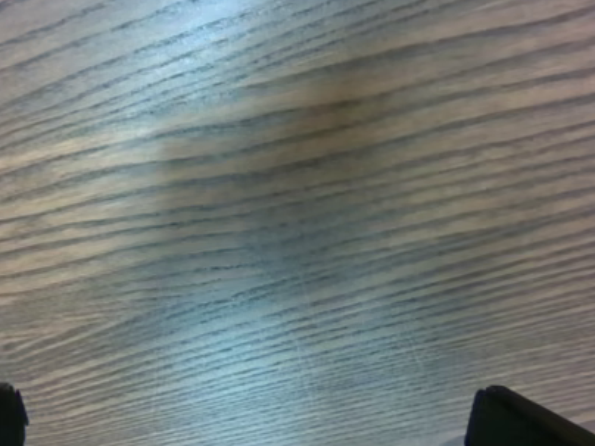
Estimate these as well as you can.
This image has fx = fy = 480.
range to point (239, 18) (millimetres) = 149
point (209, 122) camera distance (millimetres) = 159
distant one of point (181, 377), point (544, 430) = point (181, 377)
